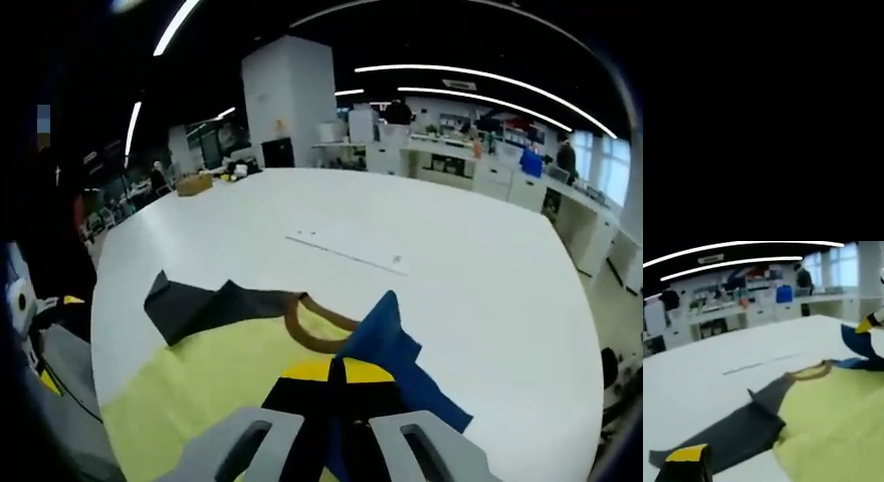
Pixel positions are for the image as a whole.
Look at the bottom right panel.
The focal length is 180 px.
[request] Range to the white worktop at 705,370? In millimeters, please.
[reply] Its depth is about 628 mm.
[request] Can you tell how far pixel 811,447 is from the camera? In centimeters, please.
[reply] About 26.3 cm.
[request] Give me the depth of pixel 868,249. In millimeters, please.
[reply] 3177 mm or so.
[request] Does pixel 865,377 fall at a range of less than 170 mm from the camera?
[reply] no
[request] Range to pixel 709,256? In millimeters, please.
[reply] Depth: 4828 mm.
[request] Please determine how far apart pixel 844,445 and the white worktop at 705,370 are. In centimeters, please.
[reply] Looks like 51.4 cm.
